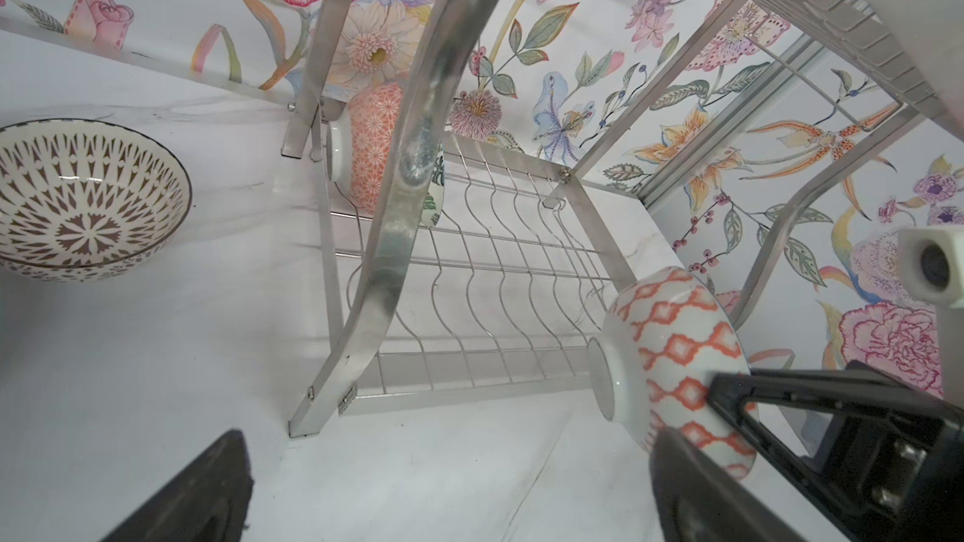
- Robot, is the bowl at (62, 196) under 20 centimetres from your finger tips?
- No
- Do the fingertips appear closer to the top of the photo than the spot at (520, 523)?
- Yes
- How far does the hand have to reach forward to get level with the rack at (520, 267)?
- 36.4 centimetres
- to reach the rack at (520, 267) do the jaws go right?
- Yes
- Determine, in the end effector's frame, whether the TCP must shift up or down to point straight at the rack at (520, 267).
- Down
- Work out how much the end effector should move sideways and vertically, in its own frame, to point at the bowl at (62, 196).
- 26.3 centimetres left, then 2.4 centimetres down
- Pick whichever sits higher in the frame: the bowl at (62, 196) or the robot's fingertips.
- The bowl at (62, 196)
